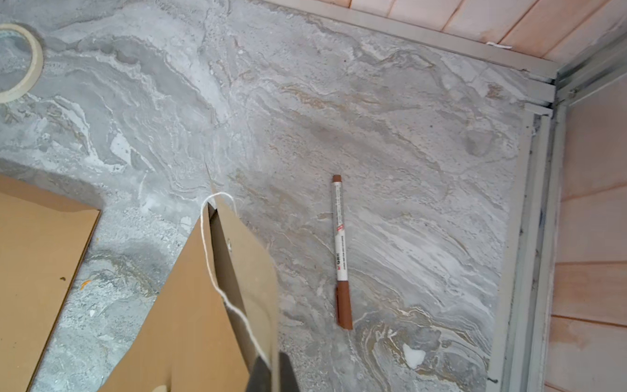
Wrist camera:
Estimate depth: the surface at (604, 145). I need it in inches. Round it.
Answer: 15
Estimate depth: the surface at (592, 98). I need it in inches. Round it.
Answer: 16
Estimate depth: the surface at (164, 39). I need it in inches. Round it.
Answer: 14
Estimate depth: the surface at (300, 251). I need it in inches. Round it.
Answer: 13
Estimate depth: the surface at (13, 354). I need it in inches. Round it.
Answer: 10
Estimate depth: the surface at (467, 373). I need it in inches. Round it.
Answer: 12
